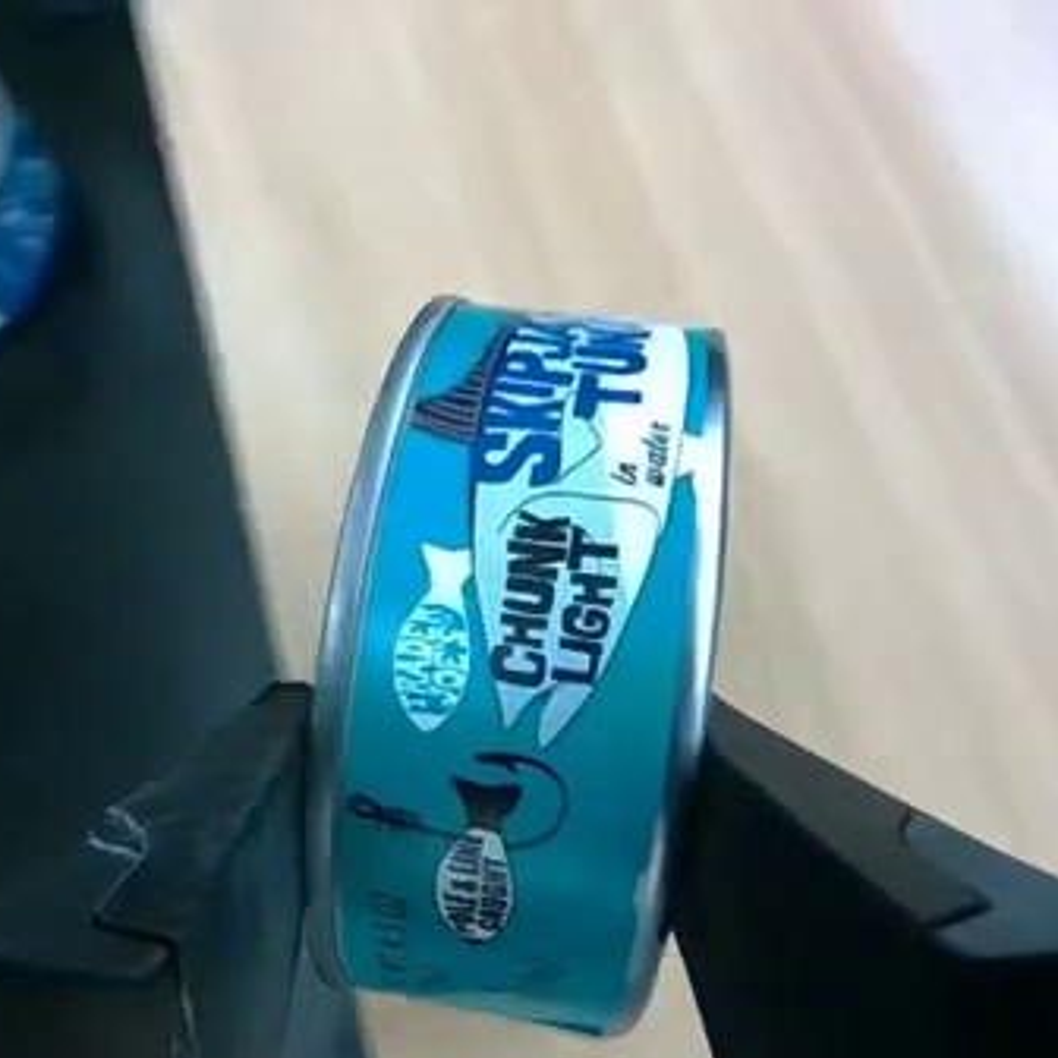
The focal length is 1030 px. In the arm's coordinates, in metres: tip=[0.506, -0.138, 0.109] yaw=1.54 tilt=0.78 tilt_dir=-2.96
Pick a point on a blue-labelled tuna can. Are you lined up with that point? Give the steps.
Blue-labelled tuna can: at (499, 659)
Going straight down, the gripper lands at: (500, 734)
Gap right in the picture ≈ 0.003 m
Gap up in the picture ≈ 0.000 m
Picture right, in the arm's axes = (cos(yaw), sin(yaw)) = (cos(1.54), sin(1.54)) = (0.031, 1.000)
Picture up, in the arm's axes = (-sin(yaw), cos(yaw)) = (-1.000, 0.031)
Move = gap right × picture right + gap up × picture up = 0.003 × (0.031, 1.000) + 0.000 × (-1.000, 0.031) = (0.000, 0.003) m
Target = tip + move = (0.506, -0.138) + (0.000, 0.003) = (0.506, -0.135) m
Distance to move = √(0.000² + 0.003²) = 0.003 m
Lined up (within 0.02 m)? 0.003 < 0.02, so yes
